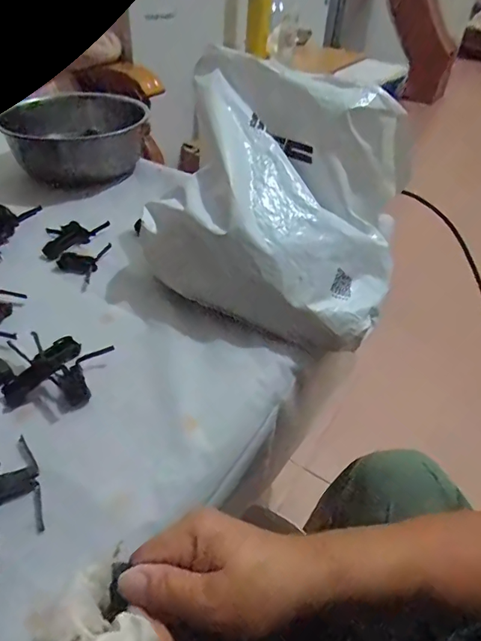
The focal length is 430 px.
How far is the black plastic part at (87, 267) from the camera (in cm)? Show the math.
Endpoints: (110, 242), (81, 290)
Actual size ≈ 7.1 cm
Size in the image = sqrt((110 - 81)^2 + (290 - 242)^2) = 56 px
Depth = focal length * actual size / size in the image = 430 * 7.1 / 56 = 54.5 cm
